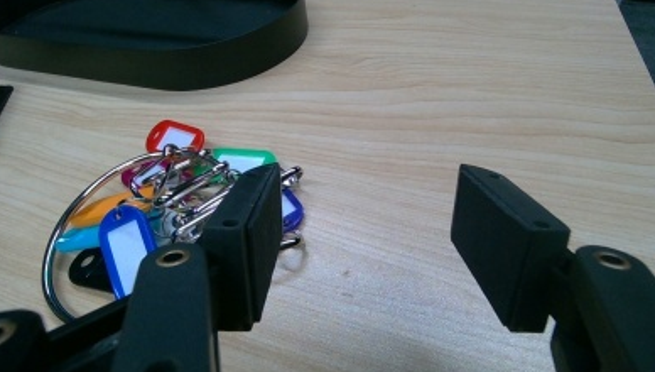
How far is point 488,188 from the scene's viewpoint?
8.7 cm

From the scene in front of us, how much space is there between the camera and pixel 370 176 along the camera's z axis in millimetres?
182

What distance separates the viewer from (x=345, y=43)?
272 mm

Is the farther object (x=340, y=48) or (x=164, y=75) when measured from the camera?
(x=340, y=48)

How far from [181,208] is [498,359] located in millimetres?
133

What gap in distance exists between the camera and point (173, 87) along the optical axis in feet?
0.81

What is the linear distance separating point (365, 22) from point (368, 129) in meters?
0.13

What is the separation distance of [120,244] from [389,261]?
0.346 ft

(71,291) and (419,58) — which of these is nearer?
(71,291)

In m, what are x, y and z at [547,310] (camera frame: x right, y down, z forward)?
(0.044, 0.025, 0.072)

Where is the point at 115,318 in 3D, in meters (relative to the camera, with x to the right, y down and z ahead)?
(-0.038, 0.024, 0.068)

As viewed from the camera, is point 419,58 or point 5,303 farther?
point 419,58

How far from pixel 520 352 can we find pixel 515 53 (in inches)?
7.91

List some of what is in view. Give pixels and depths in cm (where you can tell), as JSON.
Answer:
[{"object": "key ring", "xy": [162, 205]}, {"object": "black oval tray", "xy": [191, 70], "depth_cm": 23.6}]

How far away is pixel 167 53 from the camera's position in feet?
0.74

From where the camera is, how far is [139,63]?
0.24 metres

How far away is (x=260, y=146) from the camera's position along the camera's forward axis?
204mm

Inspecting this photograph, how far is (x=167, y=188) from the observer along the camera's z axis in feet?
0.54
